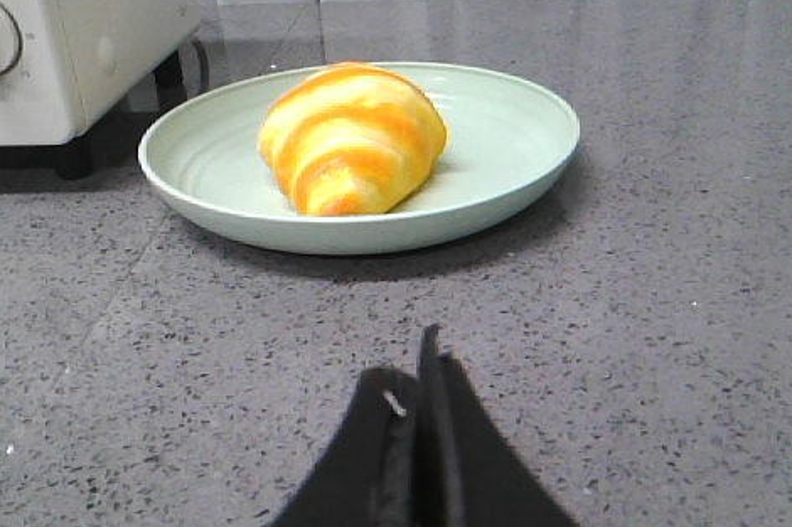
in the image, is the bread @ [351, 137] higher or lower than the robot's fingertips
higher
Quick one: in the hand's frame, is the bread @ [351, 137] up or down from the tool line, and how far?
down by 2.3 centimetres
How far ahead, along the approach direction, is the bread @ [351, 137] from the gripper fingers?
22.7 centimetres
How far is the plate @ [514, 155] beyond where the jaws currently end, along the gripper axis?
27.8 centimetres
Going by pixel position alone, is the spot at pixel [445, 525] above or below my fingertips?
below
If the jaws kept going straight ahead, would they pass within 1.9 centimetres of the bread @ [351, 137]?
no
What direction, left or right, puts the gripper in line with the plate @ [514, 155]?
right
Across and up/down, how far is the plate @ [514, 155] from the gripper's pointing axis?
right by 5.1 centimetres and down by 4.7 centimetres
